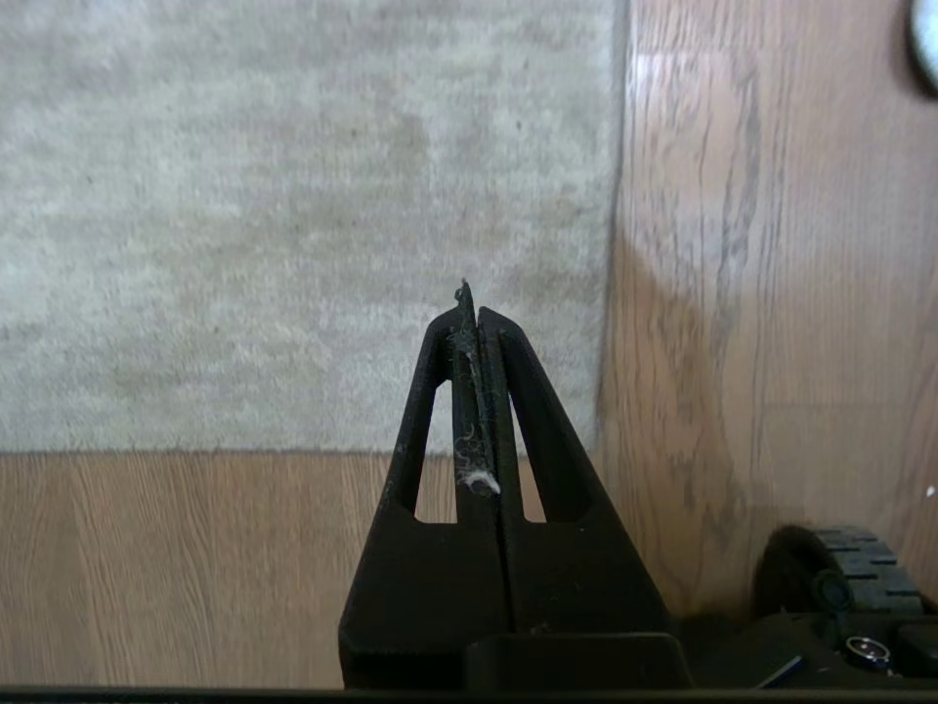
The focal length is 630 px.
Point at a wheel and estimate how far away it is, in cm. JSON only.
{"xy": [829, 570], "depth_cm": 48.4}
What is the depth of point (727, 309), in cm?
54.8
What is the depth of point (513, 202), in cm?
52.2
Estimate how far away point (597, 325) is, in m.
0.540
